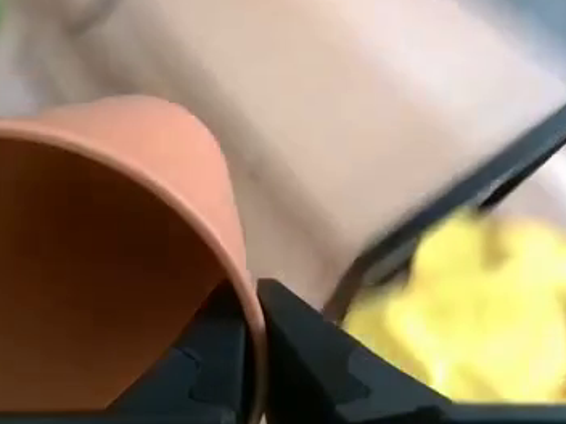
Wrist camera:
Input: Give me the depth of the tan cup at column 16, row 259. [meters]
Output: 0.142 meters.
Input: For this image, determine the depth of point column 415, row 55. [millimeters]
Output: 372 millimeters.
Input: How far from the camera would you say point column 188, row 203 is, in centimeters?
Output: 8.0 centimeters.
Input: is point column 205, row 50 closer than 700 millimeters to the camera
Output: Yes.
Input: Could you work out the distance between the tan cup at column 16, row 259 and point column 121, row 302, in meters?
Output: 0.034 meters.
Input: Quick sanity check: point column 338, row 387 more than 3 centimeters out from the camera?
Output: Yes.
